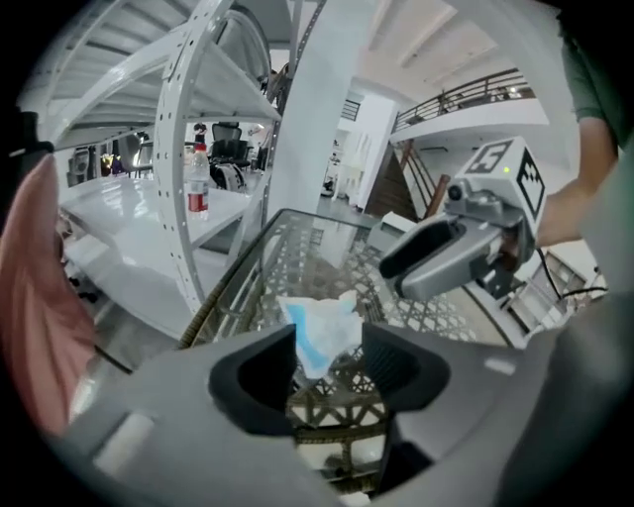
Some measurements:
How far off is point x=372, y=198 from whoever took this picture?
101.9 inches

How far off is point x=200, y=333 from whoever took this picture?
5.0 inches

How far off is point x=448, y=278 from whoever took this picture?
3.9 inches

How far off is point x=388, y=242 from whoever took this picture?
16.5 inches

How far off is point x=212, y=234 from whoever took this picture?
15.2 inches

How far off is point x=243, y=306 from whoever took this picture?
7.4 inches

